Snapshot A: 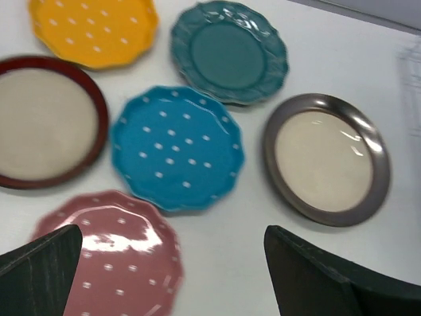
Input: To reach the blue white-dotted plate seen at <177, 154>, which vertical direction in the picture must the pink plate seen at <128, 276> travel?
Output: up
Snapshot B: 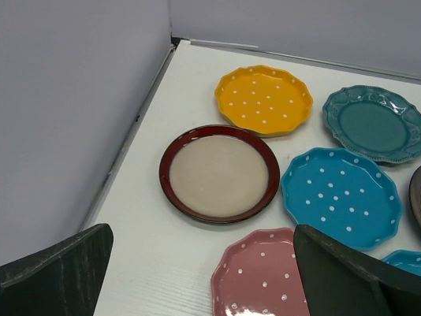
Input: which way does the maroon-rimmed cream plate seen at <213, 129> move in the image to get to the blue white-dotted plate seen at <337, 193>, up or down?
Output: down
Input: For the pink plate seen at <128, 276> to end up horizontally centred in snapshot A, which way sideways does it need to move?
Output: right
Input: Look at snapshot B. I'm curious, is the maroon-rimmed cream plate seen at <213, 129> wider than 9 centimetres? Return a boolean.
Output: true
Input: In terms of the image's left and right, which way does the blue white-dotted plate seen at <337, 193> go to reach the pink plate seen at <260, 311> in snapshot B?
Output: left
